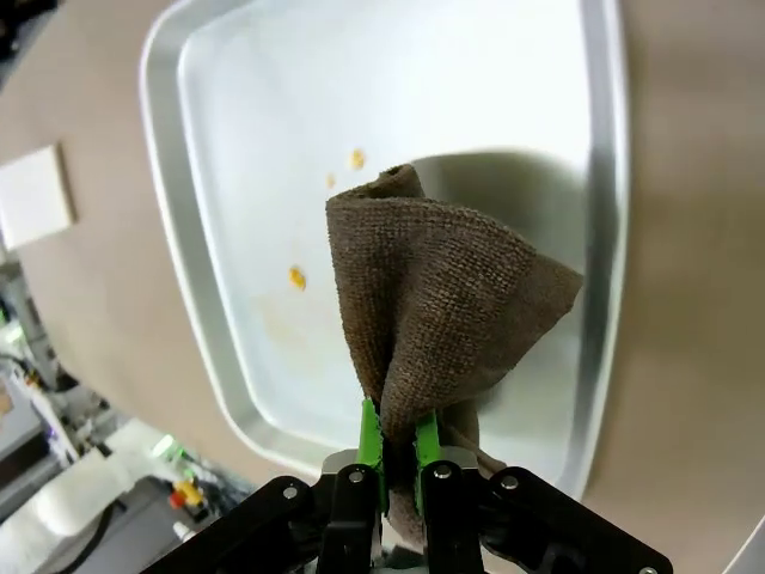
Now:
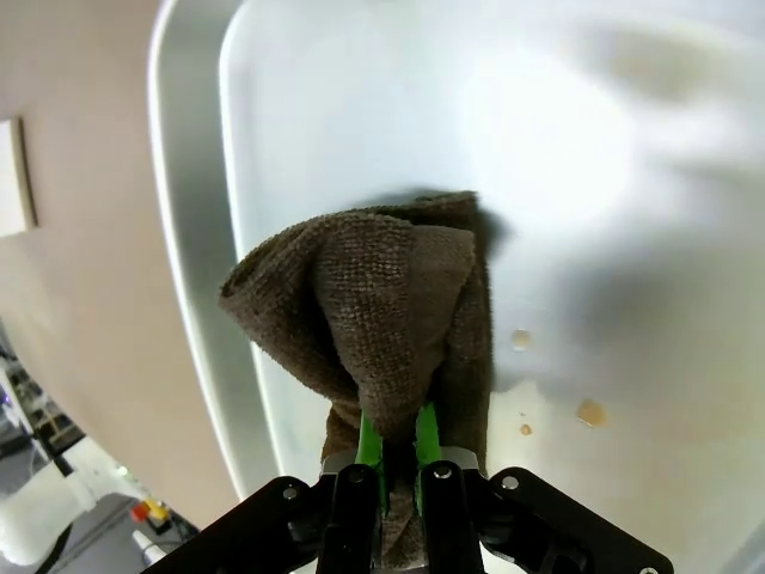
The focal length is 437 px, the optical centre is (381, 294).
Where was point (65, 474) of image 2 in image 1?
[105, 455]
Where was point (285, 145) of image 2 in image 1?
[214, 115]
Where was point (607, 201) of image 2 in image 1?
[348, 92]
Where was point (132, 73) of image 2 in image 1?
[135, 96]
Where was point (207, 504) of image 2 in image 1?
[211, 420]
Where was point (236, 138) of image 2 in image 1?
[191, 118]
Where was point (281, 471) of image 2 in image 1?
[244, 344]
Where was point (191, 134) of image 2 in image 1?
[168, 119]
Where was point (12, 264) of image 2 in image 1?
[55, 267]
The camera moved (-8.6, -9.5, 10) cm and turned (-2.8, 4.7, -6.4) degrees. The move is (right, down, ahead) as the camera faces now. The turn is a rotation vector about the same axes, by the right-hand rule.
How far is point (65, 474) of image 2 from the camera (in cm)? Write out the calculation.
Match in image 1: (105, 455)
Lens distortion: too large to triangulate
Depth by eye ≈ 58.8 cm
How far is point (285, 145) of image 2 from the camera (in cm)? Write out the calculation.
Match in image 1: (214, 115)
Lens distortion: too large to triangulate
Depth by eye ≈ 15.2 cm
